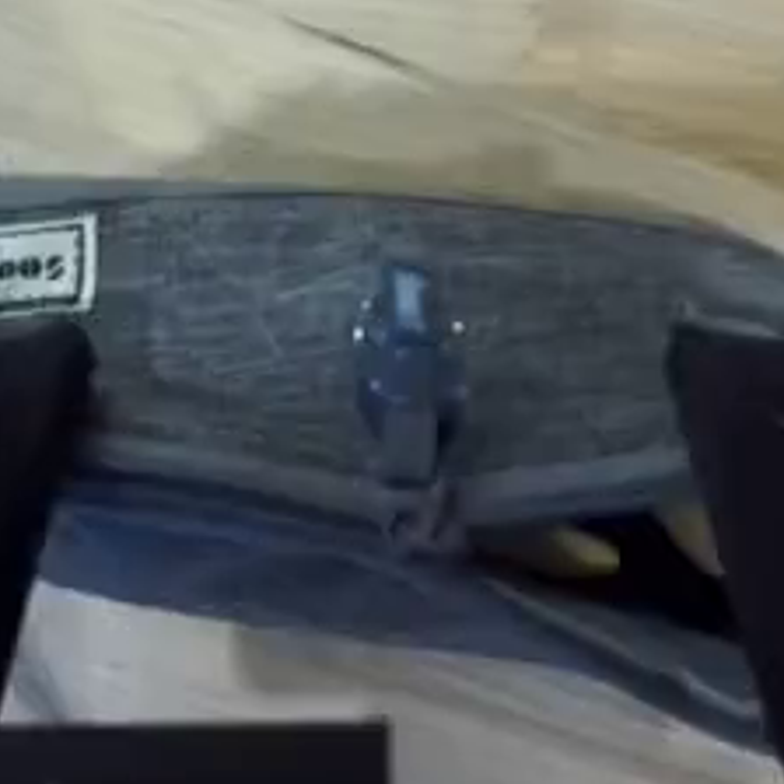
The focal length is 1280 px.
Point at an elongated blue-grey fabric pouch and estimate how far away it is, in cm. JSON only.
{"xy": [232, 512], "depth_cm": 22.8}
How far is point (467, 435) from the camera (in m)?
0.227
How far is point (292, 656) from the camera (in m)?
0.290
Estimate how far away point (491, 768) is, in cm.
29.1
